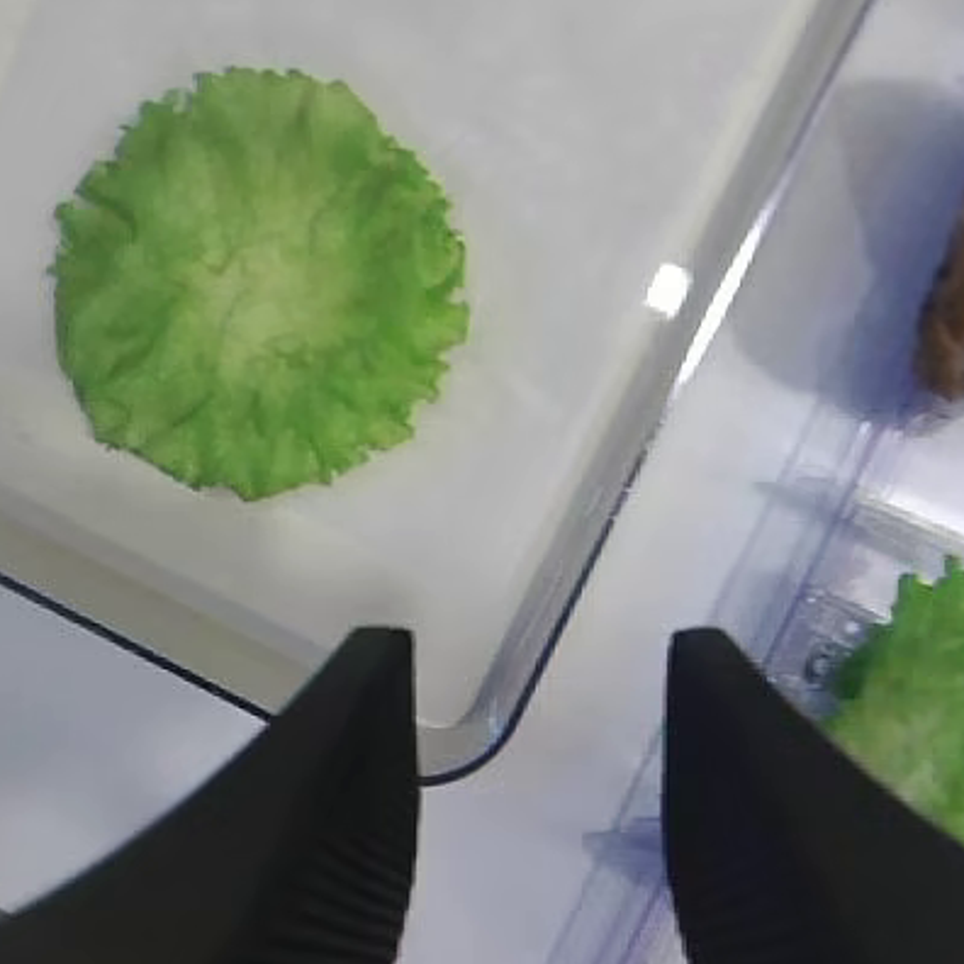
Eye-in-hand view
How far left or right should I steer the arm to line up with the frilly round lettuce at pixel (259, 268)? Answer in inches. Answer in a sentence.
The lateral shift required before the jaws line up with the frilly round lettuce at pixel (259, 268) is 3.1 inches left.
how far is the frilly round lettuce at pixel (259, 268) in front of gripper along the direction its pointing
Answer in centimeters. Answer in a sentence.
The gripper's remaining advance to be level with the frilly round lettuce at pixel (259, 268) is 21.7 centimeters.
